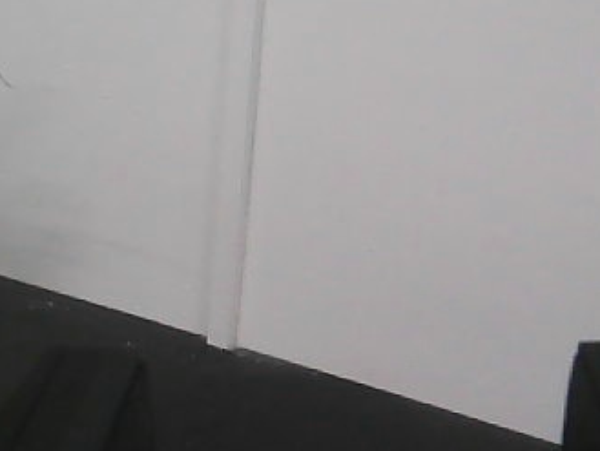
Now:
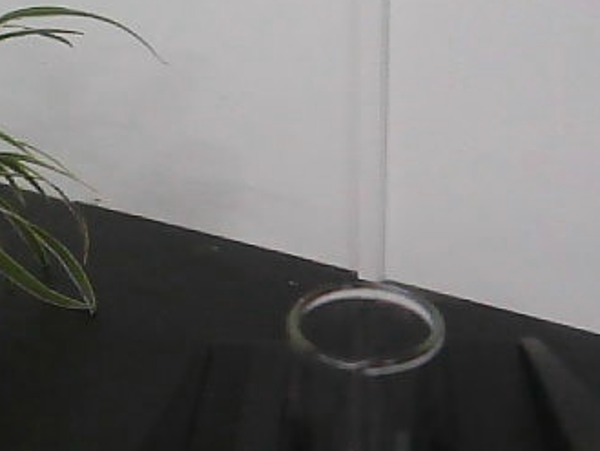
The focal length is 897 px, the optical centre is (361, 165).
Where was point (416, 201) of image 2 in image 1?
[275, 258]
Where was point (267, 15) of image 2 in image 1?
[130, 46]
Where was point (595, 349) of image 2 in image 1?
[456, 430]
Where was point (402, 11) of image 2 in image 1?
[273, 49]
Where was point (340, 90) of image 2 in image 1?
[202, 131]
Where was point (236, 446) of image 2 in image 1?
on the gripper
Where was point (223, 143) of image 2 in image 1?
[70, 185]
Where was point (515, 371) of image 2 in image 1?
on the gripper
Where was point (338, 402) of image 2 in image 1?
moved
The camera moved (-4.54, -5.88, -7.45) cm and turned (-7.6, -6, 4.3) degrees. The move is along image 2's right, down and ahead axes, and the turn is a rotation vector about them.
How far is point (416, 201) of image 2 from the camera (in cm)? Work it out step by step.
Match in image 1: (275, 258)
Lens distortion: small
With the camera's turn undone = (275, 258) rotated by (7.6, 6, -4.3) degrees = (372, 141)
Disparity in y = 141 - 201 = -60 px
Pixels from centre = 141 - 165 = -24 px
Depth = (focal length · move down - pixels from centre · move ahead) / disparity = (897 · (-5.88) - (-24) · (-7.45)) / (-60) = (-5274.36 - 178.8) / (-60) = -5453.16 / (-60) = 90.9 cm
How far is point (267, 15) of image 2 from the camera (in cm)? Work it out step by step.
Match in image 1: (130, 46)
Lens distortion: small
With the camera's turn undone = (130, 46) rotated by (7.6, 6, -4.3) degrees = (211, -60)
Disparity in y = -60 - 15 = -75 px
Pixels from centre = -60 - 165 = -225 px
Depth = (focal length · move down - pixels from centre · move ahead) / disparity = (897 · (-5.88) - (-225) · (-7.45)) / (-75) = (-5274.36 - 1676.25) / (-75) = -6950.61 / (-75) = 92.7 cm
